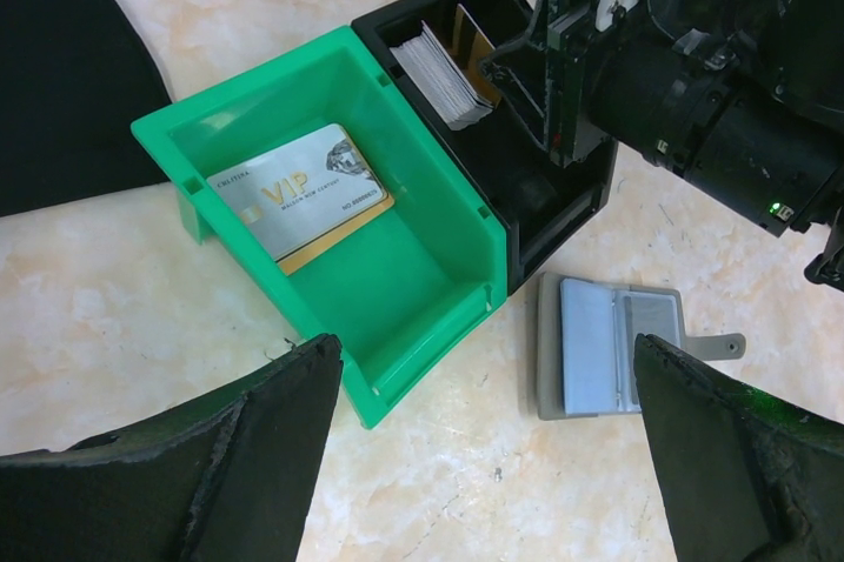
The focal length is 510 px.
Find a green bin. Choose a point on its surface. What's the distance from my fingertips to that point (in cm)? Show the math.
Where the fingertips would meet: at (486, 348), depth ≈ 14.9 cm
Green bin: at (403, 287), depth ≈ 33.2 cm
Ahead = object depth - fingertip depth = 33.2 - 14.9 = 18.3 cm
Right of the fingertips ≈ -5.4 cm
Down from the fingertips ≈ -1.6 cm
Total distance = √(ahead² + right² + down²) = √(18.3² + (-5.4)² + (-1.6)²) = 19.1 cm
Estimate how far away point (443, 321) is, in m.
0.30
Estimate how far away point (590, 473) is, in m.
0.38
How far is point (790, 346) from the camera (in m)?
0.51
